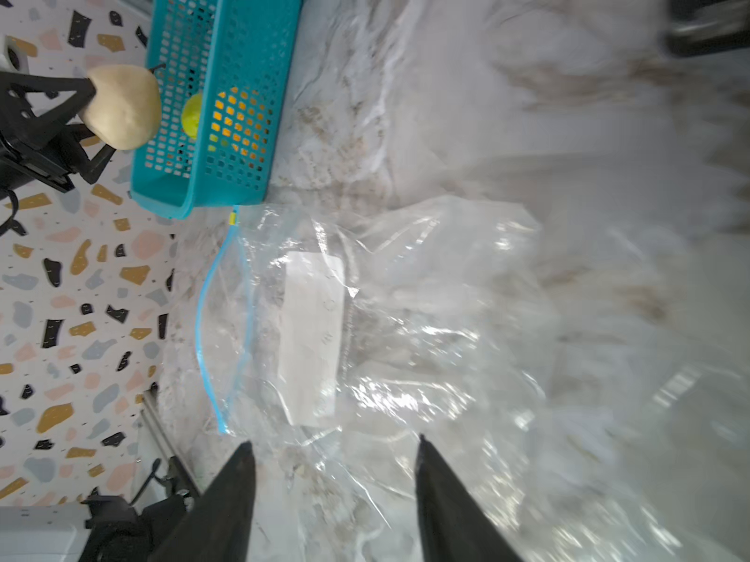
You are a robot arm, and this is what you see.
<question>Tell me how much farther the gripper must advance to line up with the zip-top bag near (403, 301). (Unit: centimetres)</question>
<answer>About 16.1 centimeters along the axis.</answer>
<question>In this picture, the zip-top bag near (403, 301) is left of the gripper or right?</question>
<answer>Easy: right.</answer>
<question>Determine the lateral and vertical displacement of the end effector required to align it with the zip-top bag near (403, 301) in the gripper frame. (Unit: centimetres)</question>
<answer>It's 5.3 centimeters to the right and 4.3 centimeters down in the gripper's frame.</answer>
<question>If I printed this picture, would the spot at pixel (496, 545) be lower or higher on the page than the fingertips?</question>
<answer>In the picture, the spot at pixel (496, 545) appears lower than the fingertips.</answer>
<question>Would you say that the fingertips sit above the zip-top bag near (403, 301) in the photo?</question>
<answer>No.</answer>
